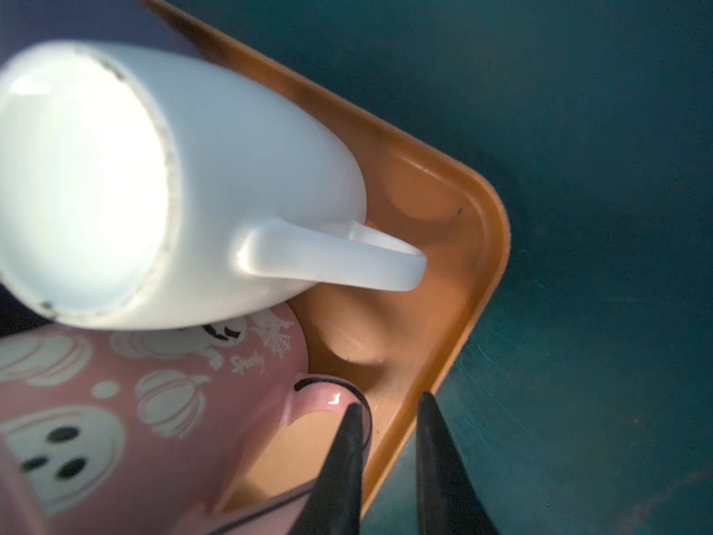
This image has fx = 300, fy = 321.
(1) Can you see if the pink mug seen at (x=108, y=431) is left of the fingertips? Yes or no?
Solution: Yes.
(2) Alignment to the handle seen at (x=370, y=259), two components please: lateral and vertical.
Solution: Left 0.1 in; up 1.7 in.
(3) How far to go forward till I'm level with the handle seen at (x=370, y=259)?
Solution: 0.8 in.
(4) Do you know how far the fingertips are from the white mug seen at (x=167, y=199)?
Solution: 3.2 in.
